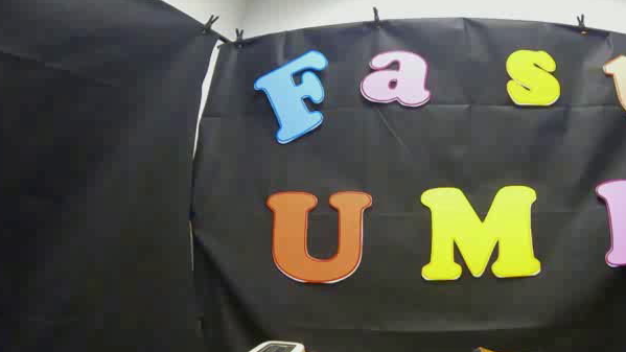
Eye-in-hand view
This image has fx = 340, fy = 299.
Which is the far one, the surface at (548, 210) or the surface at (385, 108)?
the surface at (385, 108)

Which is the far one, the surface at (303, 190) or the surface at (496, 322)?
the surface at (303, 190)

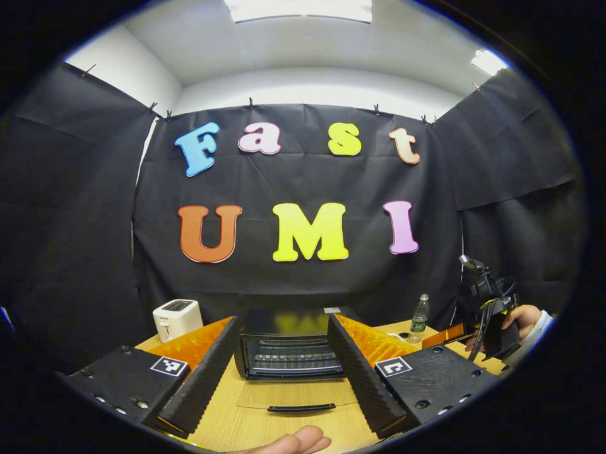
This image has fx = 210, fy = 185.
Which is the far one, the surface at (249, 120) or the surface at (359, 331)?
the surface at (249, 120)

